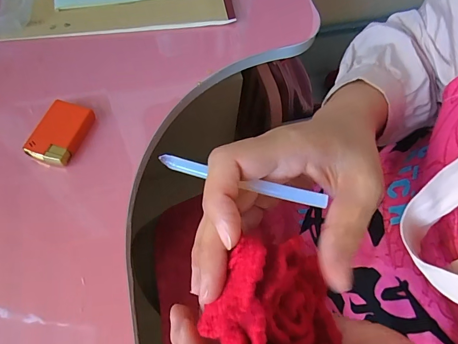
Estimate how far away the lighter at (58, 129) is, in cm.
29.3
